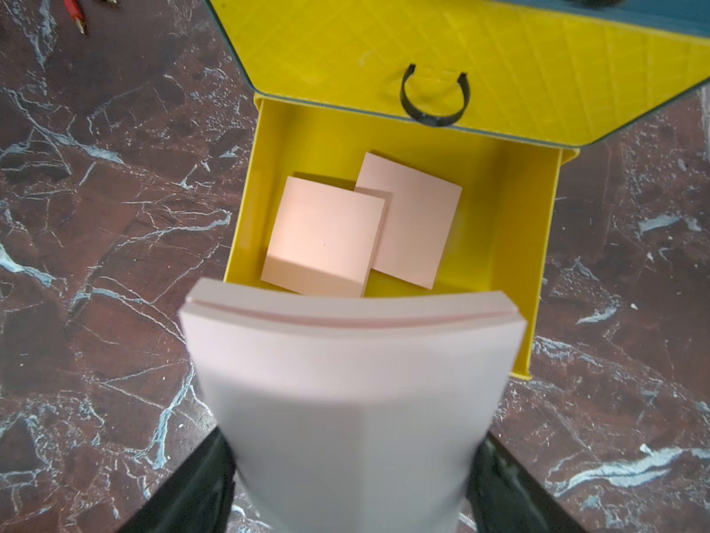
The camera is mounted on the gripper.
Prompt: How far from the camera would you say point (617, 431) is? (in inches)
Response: 9.3

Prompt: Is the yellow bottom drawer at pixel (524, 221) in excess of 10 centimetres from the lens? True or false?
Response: True

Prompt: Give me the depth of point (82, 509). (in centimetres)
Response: 22.3

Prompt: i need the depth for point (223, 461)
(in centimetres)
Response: 8.4

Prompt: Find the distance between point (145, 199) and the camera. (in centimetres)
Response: 23.8

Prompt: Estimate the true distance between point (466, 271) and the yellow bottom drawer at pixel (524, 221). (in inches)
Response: 2.1

